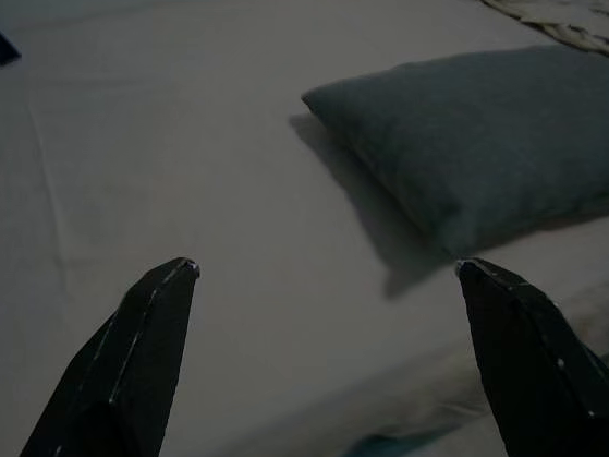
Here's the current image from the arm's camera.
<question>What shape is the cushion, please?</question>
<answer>Roughly rectangular.</answer>
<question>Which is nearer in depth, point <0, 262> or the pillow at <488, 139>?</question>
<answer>The pillow at <488, 139>.</answer>
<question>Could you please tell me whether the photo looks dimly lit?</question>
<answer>Yes, it looks dim.</answer>
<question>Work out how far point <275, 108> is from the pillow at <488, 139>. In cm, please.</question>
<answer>The distance is about 32.5cm.</answer>
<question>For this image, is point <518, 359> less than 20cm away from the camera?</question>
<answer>Yes</answer>
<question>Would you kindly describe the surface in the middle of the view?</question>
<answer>It is a pale, mostly smooth fabric surface, like a sheet.</answer>
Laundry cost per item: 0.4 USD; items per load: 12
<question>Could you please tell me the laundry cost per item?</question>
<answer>0.4 USD</answer>
